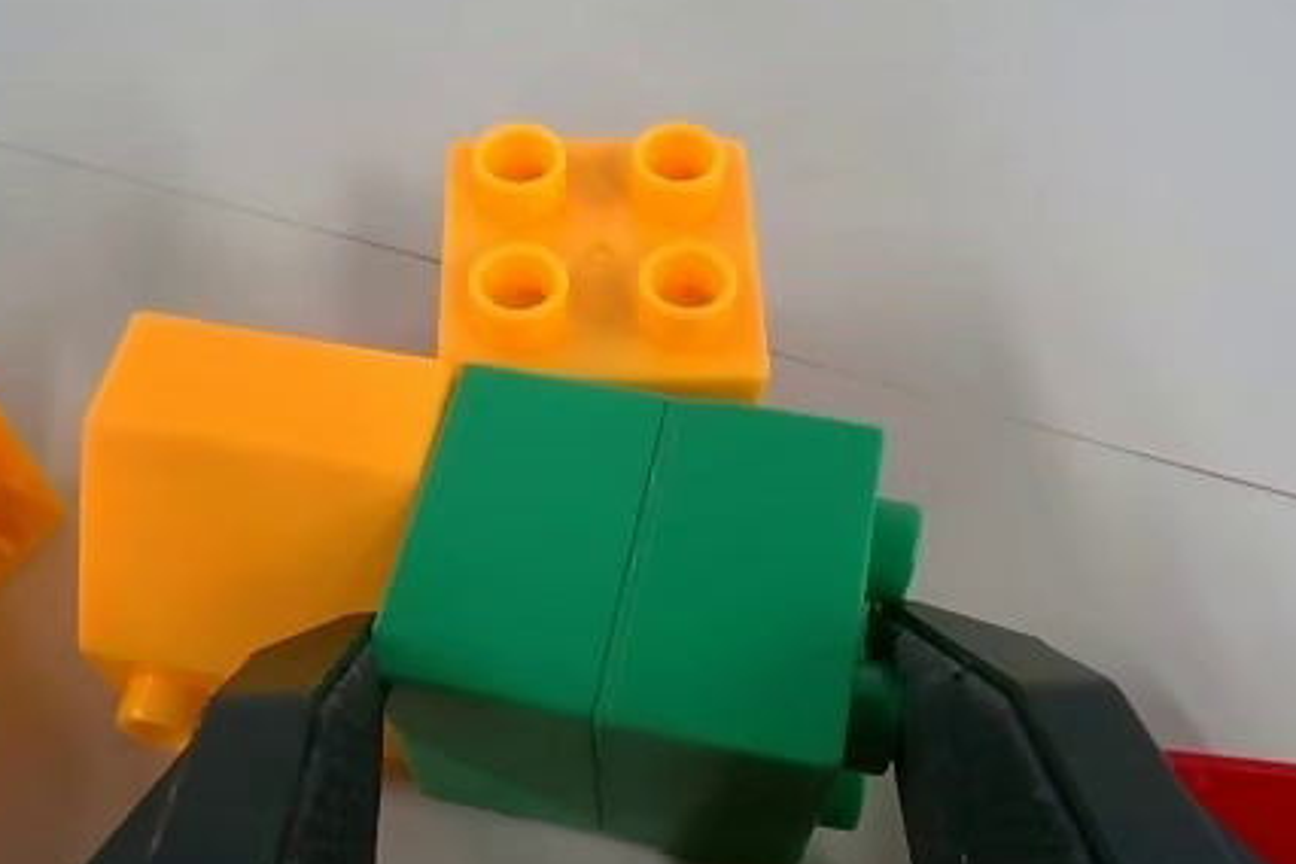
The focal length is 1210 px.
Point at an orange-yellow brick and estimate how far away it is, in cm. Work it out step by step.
Location: (600, 260)
Endpoints: (445, 261), (756, 261)
Apparent span = 756 − 445 = 311 px
True span ≈ 2.9 cm
Depth = focal length × true span ÷ apparent span = 1210 × 2.9 ÷ 311 = 11.3 cm
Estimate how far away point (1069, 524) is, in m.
0.13
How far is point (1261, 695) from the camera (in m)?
0.12
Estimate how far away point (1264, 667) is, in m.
0.12
